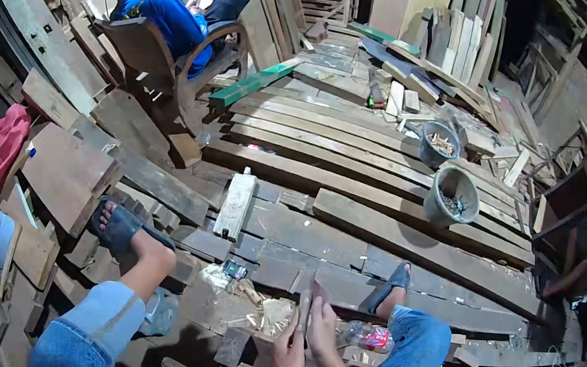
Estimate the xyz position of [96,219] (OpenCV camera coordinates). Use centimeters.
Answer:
(-49.4, 8.2, 48.8)

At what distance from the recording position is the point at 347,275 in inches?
41.13

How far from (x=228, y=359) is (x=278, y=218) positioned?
759 mm

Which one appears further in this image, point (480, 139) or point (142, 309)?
point (480, 139)

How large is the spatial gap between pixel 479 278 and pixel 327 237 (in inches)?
37.89

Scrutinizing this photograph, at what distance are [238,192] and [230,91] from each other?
60.0 cm

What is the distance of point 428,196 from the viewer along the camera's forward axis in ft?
3.319

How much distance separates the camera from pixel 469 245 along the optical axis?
3.672 ft

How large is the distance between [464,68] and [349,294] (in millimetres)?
2153

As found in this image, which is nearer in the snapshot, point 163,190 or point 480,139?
point 163,190

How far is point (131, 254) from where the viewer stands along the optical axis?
543 millimetres

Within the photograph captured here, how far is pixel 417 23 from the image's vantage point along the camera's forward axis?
1792 millimetres

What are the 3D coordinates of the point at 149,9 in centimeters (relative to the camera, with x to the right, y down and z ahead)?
(-52.4, -70.4, 68.2)

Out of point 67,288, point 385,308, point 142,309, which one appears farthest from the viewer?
point 385,308

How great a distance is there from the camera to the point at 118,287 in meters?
0.363

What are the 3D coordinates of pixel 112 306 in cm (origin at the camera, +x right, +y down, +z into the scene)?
(-30.4, 20.6, 30.7)

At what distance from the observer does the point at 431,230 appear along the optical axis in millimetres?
1111

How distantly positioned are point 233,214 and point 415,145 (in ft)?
3.549

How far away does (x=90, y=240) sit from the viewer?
48.1 centimetres

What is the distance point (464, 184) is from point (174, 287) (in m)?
1.441

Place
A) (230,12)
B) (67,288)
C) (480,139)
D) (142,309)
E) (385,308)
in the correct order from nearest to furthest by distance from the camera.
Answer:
(142,309), (67,288), (385,308), (230,12), (480,139)

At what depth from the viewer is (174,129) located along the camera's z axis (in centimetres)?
132.0

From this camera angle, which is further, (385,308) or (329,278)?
(329,278)
